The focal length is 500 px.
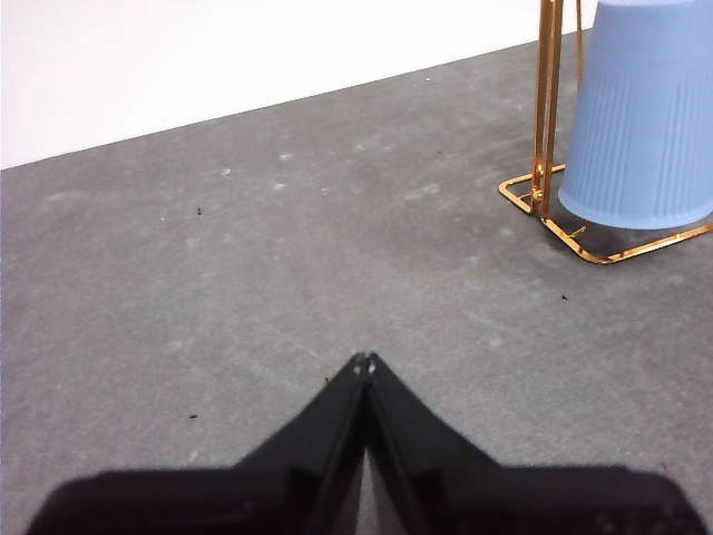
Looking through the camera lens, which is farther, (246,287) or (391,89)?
(391,89)

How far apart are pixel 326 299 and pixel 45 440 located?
0.589 ft

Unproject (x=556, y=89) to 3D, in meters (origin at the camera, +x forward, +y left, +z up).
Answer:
(0.319, -0.120, 0.112)

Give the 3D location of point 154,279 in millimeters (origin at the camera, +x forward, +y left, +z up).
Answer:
(396, 164, -9)

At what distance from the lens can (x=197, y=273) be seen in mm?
392

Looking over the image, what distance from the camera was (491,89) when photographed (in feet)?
2.03

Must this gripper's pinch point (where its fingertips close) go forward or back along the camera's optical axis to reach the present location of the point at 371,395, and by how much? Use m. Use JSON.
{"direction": "back", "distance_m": 0.027}

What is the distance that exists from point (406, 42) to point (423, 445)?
2.383 feet

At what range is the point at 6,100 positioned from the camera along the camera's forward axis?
2.105ft

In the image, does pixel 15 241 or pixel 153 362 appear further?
pixel 15 241

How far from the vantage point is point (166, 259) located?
41.7 cm

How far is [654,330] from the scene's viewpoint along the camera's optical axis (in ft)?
0.89

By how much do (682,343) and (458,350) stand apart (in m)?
0.11

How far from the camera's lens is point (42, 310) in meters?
0.39

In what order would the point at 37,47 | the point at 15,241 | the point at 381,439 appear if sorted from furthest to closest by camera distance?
the point at 37,47, the point at 15,241, the point at 381,439

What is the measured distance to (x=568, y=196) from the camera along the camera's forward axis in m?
0.30

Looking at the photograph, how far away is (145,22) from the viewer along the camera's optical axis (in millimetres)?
631

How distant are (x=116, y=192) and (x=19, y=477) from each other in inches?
14.00

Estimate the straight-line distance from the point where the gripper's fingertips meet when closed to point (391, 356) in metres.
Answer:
0.16

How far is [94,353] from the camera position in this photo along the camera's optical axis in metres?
0.34

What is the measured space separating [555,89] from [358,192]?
7.58 inches

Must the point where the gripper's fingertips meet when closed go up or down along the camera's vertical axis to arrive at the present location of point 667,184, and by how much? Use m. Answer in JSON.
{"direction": "up", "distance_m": 0.070}

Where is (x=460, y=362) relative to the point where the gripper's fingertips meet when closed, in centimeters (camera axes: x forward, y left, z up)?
(14.4, -5.3, -2.5)

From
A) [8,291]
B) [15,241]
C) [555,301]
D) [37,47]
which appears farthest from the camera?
[37,47]

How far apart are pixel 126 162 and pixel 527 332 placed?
538mm

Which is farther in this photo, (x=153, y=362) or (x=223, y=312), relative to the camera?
(x=223, y=312)

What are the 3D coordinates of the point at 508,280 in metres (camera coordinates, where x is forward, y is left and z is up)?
(0.326, -0.092, -0.008)
